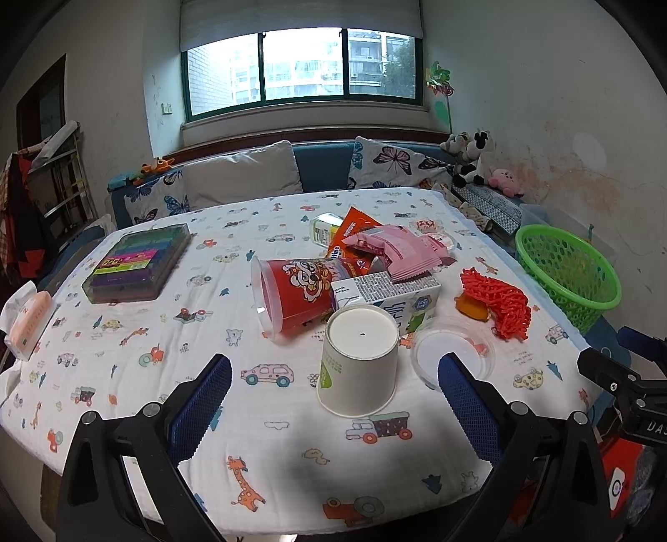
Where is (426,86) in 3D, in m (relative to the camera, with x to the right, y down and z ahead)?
(0.816, -1.710, 1.631)

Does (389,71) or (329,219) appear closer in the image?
(329,219)

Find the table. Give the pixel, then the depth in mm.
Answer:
[125,375], 222 mm

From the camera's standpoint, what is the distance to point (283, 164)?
117.2cm

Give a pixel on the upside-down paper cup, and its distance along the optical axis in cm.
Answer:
(359, 359), 16.2 cm

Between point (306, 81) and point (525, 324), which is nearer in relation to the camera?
point (525, 324)

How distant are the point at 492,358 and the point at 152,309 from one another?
468mm

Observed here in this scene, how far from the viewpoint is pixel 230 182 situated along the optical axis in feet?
3.67

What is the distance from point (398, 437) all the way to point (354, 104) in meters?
2.17

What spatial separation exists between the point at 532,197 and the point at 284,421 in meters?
1.45

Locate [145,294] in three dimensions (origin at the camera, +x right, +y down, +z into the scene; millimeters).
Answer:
(-305, 17, 338)

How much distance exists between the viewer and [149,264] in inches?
13.83

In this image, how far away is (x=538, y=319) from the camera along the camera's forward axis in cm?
27.6

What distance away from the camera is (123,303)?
0.34m

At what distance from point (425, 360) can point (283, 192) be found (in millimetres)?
1141

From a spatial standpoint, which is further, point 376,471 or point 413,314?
point 413,314

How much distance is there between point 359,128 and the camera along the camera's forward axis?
1466mm

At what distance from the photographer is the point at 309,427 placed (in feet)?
0.65

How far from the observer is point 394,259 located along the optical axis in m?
0.24
